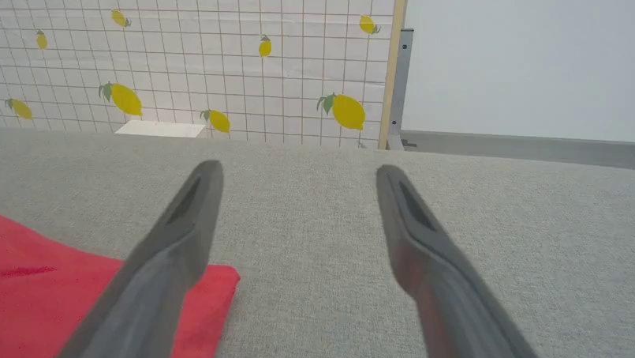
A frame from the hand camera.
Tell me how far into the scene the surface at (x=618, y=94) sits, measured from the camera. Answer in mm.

Somewhere near 1048 millimeters.

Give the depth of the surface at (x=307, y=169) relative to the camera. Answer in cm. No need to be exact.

About 42 centimeters.

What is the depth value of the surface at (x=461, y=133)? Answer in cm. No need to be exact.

Its depth is about 115 centimeters.

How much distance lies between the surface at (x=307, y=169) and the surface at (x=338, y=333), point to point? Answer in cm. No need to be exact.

That's roughly 20 centimeters.

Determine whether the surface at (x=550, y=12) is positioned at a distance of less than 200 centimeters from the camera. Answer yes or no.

yes

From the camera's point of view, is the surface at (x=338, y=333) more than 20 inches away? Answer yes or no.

no

